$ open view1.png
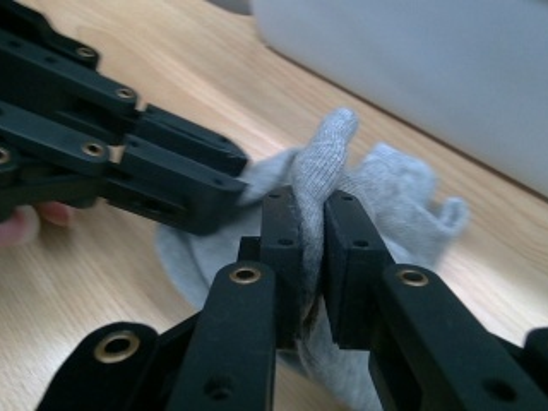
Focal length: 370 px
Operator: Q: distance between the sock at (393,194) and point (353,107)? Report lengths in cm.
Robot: 8.0 cm
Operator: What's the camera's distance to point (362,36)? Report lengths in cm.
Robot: 16.4 cm
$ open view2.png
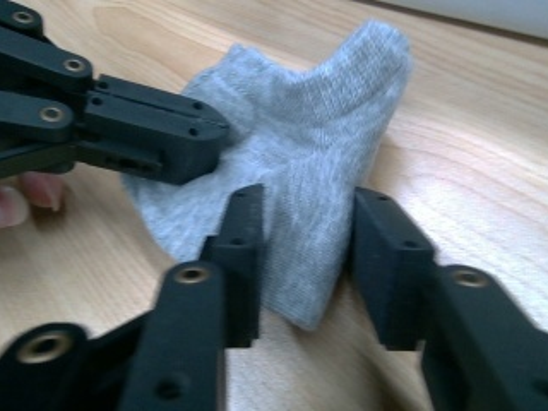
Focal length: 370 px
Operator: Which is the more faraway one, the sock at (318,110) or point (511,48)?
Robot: point (511,48)
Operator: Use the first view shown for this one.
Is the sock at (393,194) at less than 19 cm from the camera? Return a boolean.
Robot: true
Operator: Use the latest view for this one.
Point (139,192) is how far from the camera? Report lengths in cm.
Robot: 11.3 cm
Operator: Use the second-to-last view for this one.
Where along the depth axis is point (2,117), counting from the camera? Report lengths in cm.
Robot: 9.4 cm
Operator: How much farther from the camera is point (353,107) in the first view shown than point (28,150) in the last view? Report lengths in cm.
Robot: 9.7 cm
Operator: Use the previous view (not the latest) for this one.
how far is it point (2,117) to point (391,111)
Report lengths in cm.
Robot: 15.7 cm
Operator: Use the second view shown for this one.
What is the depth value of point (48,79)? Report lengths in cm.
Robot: 10.8 cm
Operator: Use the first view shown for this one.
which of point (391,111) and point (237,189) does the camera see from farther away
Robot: point (391,111)
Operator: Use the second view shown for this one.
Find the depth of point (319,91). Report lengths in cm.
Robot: 9.6 cm
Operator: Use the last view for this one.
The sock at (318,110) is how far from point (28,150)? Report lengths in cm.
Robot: 7.4 cm
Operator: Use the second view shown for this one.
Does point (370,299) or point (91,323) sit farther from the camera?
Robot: point (91,323)
